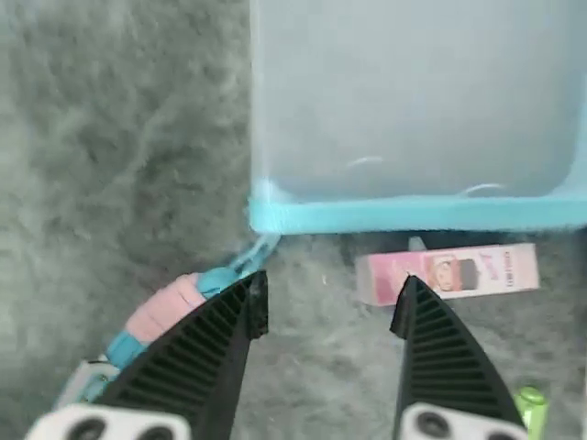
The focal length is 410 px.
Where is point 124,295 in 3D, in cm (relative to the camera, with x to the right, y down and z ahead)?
(-7.2, 3.1, 16.9)

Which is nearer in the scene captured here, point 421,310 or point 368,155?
point 421,310

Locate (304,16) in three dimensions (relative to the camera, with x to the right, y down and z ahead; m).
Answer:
(0.001, -0.072, 0.146)

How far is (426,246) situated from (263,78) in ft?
0.287

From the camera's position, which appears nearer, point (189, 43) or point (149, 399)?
point (149, 399)

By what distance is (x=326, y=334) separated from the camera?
0.539ft

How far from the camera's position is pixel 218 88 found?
0.499ft

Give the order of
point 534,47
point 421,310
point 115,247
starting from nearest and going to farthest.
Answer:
1. point 421,310
2. point 534,47
3. point 115,247

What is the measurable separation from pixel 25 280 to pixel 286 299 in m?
0.110

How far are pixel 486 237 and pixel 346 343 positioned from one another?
0.068 metres

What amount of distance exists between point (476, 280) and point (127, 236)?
0.135 metres

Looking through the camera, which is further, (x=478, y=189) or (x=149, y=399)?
(x=478, y=189)

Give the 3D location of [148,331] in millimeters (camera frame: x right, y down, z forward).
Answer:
(-58, 42, 156)

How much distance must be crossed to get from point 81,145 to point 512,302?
0.175 metres

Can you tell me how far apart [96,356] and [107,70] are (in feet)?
0.382

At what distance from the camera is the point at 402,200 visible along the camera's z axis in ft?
0.499

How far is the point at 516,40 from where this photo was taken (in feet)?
0.466

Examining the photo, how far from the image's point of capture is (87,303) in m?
0.172

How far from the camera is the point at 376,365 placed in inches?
6.48

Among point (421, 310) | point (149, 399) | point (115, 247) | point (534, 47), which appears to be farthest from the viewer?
point (115, 247)

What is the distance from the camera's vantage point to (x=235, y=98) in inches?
5.99

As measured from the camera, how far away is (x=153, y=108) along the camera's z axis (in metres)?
0.155

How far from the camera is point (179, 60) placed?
0.497 ft
